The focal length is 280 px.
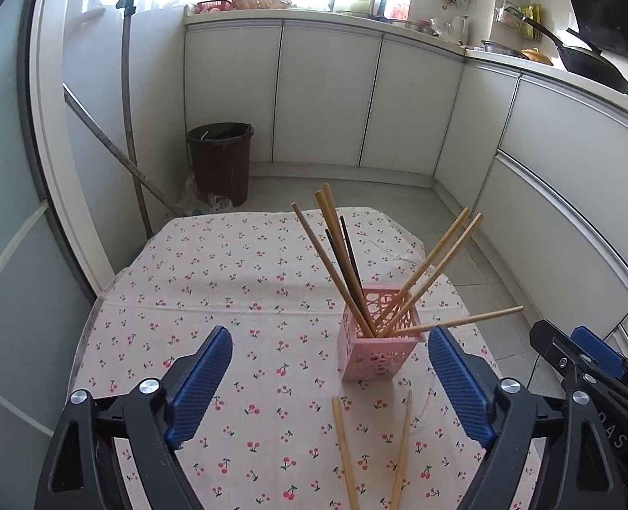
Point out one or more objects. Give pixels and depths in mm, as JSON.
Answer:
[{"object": "pink holder", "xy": [379, 344], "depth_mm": 255}, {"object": "cherry-print tablecloth", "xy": [224, 287], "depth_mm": 413}]

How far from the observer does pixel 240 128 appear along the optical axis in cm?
102.2

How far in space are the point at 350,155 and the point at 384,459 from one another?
3.948 ft

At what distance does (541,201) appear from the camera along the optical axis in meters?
0.627

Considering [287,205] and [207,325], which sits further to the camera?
[287,205]

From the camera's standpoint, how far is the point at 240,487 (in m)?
0.206

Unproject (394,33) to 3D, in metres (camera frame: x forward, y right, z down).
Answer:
(0.828, 0.309, -0.903)

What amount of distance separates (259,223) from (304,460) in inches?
16.64

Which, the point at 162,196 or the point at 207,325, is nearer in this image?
the point at 207,325

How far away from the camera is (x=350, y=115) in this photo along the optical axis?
108.5 centimetres

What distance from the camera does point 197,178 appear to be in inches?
38.02

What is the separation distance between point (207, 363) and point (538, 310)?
92.9 cm

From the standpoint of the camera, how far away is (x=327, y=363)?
13.24 inches

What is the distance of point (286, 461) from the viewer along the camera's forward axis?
0.236m

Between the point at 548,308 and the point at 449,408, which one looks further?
the point at 548,308

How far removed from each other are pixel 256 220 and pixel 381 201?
807 millimetres

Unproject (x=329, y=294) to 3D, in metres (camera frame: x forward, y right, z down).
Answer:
(0.423, 0.023, 0.060)

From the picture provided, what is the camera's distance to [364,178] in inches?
51.72
